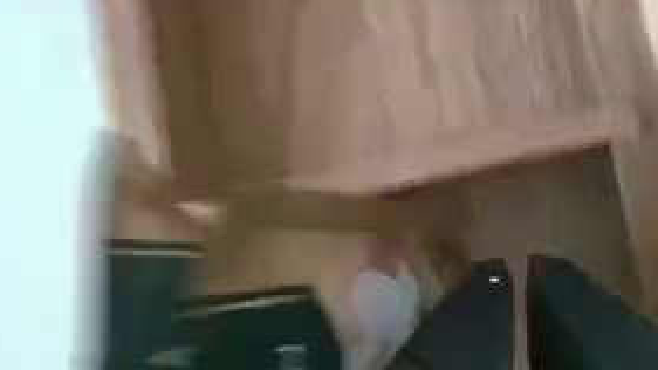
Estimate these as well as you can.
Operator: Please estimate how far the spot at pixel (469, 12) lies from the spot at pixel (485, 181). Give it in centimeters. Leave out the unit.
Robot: 3
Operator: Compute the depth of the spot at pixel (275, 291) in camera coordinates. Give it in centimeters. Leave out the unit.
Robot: 12
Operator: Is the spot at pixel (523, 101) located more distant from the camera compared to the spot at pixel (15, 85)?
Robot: no
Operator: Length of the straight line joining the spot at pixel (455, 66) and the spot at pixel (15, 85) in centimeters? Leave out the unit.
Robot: 11
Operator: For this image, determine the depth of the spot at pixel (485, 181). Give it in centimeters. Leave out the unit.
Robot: 14
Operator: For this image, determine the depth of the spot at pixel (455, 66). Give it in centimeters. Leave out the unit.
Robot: 15
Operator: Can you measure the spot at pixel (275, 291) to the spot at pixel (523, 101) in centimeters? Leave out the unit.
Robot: 6
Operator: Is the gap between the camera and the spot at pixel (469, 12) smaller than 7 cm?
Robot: no
